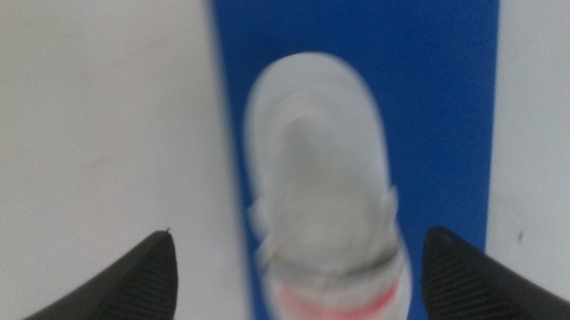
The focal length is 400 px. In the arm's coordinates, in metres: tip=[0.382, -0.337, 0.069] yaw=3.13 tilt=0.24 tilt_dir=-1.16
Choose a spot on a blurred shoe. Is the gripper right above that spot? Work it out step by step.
Blurred shoe: pixel (321, 178)
Spot straight below the gripper: (308, 217)
Offset right in the image: about 0.006 m
Offset up in the image: about 0.016 m
Image right, in the arm's axes = (cos(yaw), sin(yaw)) = (cos(3.13), sin(3.13)) = (-1.000, 0.012)
Image up, in the arm's axes = (-sin(yaw), cos(yaw)) = (-0.012, -1.000)
Move = offset right * image right + offset up * image up = 0.006 * (-1.000, 0.012) + 0.016 * (-0.012, -1.000) = (-0.006, -0.016) m
Target = tip + move = (0.382, -0.337) + (-0.006, -0.016) = (0.376, -0.353) m
Length of the move = sqrt((-0.006)^2 + (-0.016)^2) = 0.017 m
Lined up (within 0.02 m)? 0.017 < 0.02, so yes
